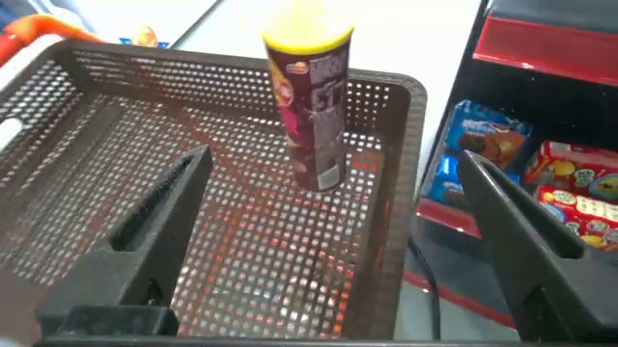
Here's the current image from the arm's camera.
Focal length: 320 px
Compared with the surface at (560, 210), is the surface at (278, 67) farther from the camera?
no

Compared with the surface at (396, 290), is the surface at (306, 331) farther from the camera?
yes

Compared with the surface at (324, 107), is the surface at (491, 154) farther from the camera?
yes

